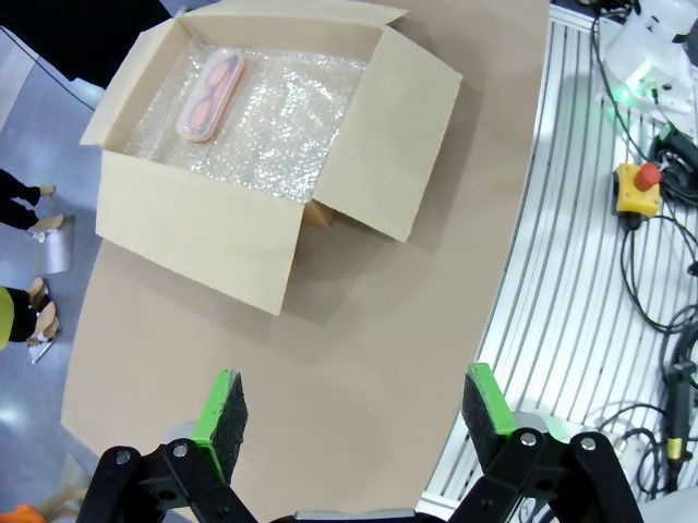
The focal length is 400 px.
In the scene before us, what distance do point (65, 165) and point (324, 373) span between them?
7.190ft

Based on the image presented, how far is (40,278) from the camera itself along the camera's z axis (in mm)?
1649

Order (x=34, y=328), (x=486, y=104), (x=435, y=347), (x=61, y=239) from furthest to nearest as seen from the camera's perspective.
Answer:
(x=61, y=239), (x=34, y=328), (x=486, y=104), (x=435, y=347)

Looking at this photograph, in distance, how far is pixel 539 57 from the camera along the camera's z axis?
488 mm

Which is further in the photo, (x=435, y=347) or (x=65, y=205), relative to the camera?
(x=65, y=205)

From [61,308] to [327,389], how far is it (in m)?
1.846

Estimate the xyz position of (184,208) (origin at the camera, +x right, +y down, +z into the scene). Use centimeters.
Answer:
(-20.1, -7.2, 45.5)

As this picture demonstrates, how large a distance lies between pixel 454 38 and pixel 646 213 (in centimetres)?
42.0

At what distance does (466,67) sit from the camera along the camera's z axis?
1.659 feet

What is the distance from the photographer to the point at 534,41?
49.3cm

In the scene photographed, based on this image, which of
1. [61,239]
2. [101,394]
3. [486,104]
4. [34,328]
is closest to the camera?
[486,104]

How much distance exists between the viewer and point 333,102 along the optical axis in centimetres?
52.0

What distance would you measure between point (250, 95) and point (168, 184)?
199mm

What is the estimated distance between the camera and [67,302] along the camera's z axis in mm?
1632

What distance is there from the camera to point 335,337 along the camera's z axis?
0.480m

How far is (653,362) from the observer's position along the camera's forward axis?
1.688 feet

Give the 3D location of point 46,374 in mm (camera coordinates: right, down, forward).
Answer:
(-1587, 561, 1590)

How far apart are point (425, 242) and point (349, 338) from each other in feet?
0.492

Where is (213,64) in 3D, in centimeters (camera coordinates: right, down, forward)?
(-21.8, -32.7, 55.5)

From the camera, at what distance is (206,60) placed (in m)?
0.571

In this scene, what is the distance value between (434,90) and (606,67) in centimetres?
47.2

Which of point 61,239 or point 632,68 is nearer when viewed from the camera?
point 632,68

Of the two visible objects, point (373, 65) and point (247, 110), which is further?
point (247, 110)
